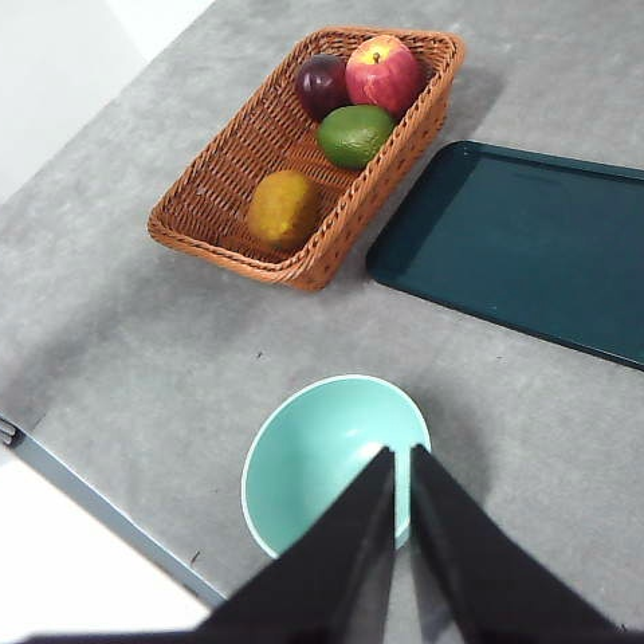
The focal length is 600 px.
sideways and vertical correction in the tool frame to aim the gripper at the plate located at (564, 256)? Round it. Right: 12 centimeters, then down: 5 centimeters
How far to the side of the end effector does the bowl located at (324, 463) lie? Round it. Left: 5 centimeters
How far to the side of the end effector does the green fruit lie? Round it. Left: 4 centimeters
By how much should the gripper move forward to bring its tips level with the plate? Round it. Approximately 34 centimeters
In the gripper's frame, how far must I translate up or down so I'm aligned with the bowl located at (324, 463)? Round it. Down: 17 centimeters
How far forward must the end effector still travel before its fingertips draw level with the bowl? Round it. Approximately 24 centimeters
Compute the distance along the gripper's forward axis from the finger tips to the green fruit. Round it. Approximately 45 centimeters
